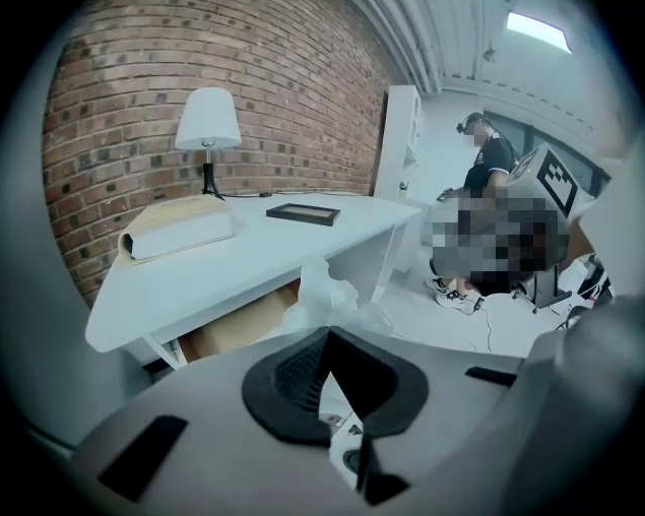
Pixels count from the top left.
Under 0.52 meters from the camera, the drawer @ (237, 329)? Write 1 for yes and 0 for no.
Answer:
1
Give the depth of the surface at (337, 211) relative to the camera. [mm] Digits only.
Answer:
370
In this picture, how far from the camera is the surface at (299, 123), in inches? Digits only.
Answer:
26.2
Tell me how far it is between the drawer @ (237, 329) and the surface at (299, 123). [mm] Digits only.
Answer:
966
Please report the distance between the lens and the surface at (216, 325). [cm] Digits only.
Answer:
29.1
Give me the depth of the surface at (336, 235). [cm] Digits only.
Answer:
26.5
